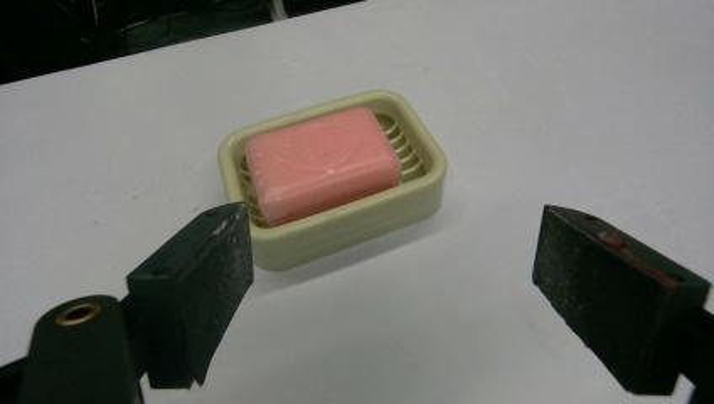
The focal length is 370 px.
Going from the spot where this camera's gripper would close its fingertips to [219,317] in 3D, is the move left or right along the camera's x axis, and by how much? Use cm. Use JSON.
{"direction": "left", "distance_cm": 3.9}

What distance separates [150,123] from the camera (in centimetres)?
27.4

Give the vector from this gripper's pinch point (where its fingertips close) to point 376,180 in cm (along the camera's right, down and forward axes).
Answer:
(0.0, -1.9, 7.9)

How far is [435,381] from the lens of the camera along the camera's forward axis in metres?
0.172

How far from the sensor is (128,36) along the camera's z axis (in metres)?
1.452

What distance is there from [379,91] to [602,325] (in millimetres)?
194

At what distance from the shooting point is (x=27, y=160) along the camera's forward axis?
0.257 meters

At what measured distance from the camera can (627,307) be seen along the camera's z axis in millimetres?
68

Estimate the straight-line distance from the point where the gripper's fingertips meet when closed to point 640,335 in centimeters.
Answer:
6.6

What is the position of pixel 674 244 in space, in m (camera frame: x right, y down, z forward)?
(0.182, 0.024, 0.208)

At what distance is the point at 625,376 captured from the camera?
6.9cm

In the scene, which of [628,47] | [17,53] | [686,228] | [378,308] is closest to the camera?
[378,308]

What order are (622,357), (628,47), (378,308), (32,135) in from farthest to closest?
(628,47), (32,135), (378,308), (622,357)

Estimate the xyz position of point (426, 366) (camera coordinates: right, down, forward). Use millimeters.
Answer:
(34, 79, 176)

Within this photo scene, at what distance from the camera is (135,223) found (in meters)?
0.226

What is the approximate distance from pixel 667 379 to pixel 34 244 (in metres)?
0.295

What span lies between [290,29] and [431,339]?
11.58 inches

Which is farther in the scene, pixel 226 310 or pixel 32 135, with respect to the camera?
pixel 32 135

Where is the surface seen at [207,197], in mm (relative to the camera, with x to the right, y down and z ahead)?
(-96, -3, 235)

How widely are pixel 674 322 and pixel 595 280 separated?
0.015 m

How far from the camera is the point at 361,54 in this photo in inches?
12.37

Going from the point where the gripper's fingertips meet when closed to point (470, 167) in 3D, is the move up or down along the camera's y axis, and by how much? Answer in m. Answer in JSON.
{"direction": "up", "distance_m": 0.031}

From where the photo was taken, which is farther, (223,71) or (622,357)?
(223,71)

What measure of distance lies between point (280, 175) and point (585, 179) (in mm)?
193

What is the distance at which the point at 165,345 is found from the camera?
0.214 ft

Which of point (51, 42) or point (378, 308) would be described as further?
point (51, 42)

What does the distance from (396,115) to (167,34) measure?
5.182 feet
